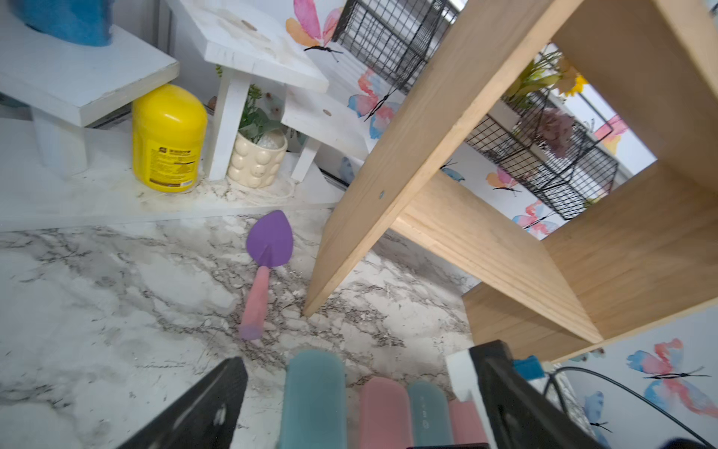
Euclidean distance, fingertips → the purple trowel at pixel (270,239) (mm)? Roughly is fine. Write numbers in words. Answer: Three hundred forty-five millimetres.
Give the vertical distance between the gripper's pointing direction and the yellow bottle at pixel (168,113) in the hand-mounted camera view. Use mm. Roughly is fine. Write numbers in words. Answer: Up: sixty-nine millimetres.
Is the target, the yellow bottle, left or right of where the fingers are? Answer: Left.
